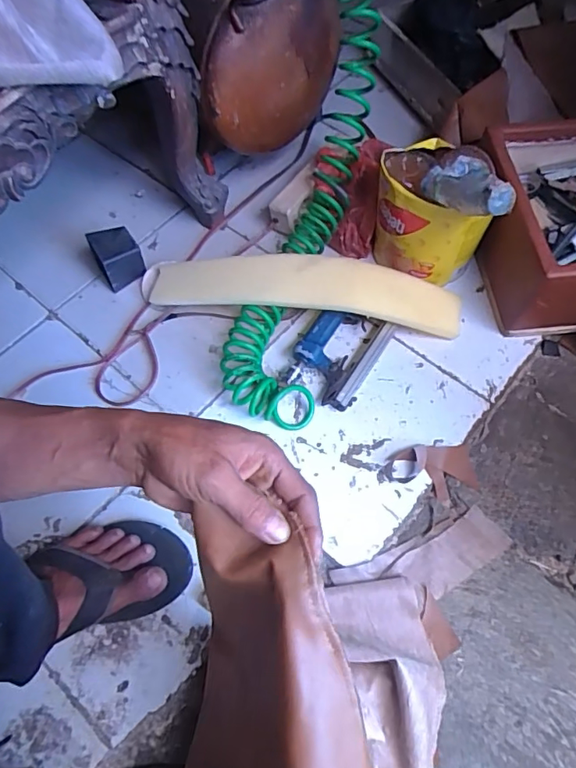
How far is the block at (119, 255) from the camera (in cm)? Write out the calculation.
Edges: (90, 232), (122, 289)
Real size ~ 10.1 cm
Apparent size = sqrt((122 - 90)**2 + (289 - 232)**2) = 65 px
Focal length ~ 510 px
Depth = focal length * real size / apparent size = 510 * 10.1 / 65 = 79.2 cm
